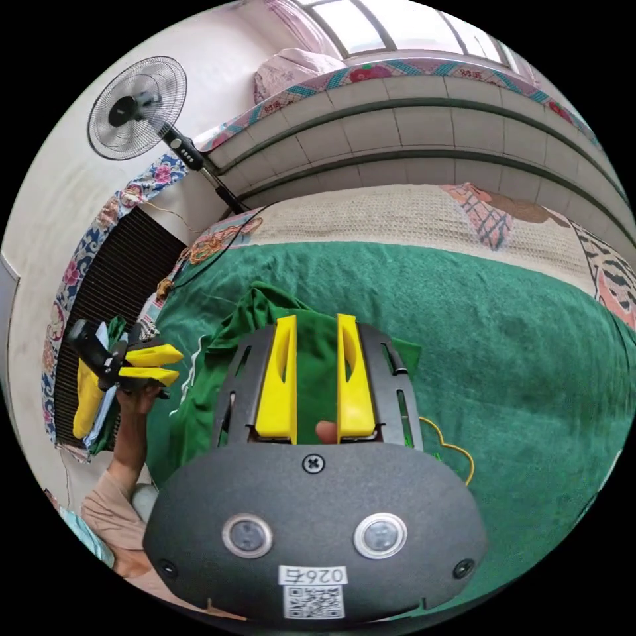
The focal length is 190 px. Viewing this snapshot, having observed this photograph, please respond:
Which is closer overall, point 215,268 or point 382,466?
point 382,466

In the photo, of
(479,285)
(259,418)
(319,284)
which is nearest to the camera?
(259,418)

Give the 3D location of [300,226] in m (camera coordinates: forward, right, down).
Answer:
(0.549, -0.065, -0.308)

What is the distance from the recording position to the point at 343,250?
390mm

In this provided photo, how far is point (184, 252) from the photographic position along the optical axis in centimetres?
93.3

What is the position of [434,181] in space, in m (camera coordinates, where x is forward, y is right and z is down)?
(0.801, 0.690, -0.845)

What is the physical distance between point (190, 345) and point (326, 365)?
49.5 cm

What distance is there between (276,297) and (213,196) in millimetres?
1438

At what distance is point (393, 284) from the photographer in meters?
0.31

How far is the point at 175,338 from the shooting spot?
59.6 cm

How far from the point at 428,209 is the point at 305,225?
367 millimetres

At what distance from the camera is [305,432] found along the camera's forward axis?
0.909 feet

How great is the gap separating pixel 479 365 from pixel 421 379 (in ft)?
0.31

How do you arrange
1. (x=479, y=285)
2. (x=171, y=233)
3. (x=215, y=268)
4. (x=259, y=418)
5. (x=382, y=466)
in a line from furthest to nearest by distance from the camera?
(x=171, y=233) > (x=215, y=268) > (x=479, y=285) > (x=259, y=418) > (x=382, y=466)

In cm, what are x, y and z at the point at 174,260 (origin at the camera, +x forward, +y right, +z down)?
(97.6, -97.4, -41.4)

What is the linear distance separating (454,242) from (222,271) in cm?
68.1

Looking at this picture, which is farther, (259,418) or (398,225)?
(398,225)

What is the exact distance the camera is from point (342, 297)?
1.137 feet

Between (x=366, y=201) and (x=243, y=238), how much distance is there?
1.614ft

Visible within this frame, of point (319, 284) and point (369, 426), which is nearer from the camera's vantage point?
point (369, 426)

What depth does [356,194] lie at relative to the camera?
51.8 centimetres

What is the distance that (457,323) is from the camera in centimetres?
24.3

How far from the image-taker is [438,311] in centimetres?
26.4
